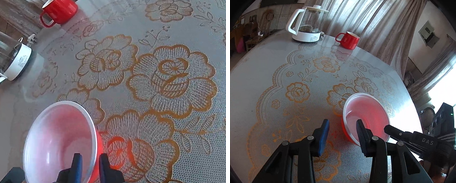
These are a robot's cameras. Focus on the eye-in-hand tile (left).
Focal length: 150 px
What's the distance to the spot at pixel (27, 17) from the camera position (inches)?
51.5in
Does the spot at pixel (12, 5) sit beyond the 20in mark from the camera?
yep
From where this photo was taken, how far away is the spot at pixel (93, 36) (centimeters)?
29.6cm
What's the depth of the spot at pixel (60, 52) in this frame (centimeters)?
33.4cm
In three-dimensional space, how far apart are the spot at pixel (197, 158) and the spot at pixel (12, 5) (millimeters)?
1817mm
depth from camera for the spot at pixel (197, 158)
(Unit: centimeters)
11.7cm
